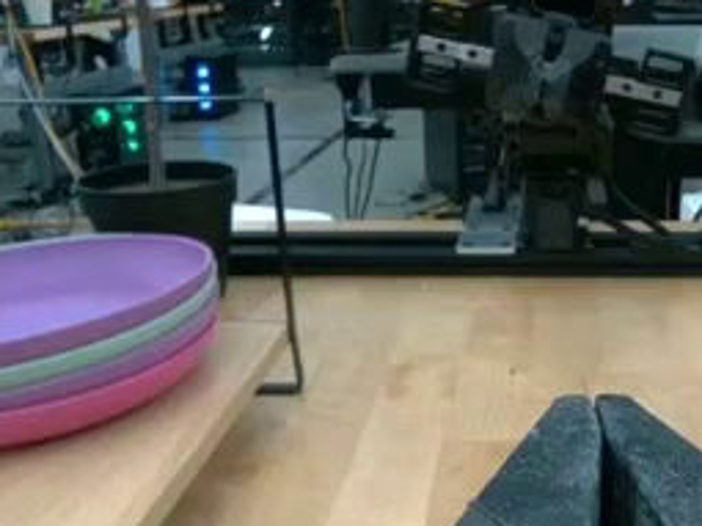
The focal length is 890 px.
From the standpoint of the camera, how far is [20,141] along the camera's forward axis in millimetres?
5055

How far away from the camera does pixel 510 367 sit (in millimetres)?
572

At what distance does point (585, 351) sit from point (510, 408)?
0.322 feet

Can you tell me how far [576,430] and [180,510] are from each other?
1.265ft

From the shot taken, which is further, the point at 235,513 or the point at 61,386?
the point at 235,513

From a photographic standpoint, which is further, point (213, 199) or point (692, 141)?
point (692, 141)

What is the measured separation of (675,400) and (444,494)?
0.167 meters

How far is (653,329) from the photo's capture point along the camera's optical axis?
614 mm

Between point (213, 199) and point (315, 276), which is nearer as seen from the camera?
point (213, 199)

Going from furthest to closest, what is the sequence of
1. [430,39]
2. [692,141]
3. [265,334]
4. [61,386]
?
[692,141] > [430,39] > [265,334] > [61,386]

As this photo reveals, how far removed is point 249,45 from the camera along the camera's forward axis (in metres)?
4.521

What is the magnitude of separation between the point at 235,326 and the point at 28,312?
10.9 centimetres

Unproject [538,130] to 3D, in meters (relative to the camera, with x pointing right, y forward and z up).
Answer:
(0.152, 0.709, 0.106)

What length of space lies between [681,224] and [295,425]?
1.540 feet

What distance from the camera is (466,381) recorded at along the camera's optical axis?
56.0 centimetres

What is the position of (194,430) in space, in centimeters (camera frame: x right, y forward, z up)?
(-7.0, 42.9, -7.8)

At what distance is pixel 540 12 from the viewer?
583 millimetres

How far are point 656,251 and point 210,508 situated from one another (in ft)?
1.450

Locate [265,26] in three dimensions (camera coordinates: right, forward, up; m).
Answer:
(-0.388, 4.489, 1.138)

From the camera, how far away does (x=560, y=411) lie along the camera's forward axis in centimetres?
9.9

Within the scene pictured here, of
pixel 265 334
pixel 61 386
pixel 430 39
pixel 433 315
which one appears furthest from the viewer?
pixel 433 315

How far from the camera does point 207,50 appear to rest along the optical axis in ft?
15.152

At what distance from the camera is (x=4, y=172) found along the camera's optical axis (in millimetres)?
4951
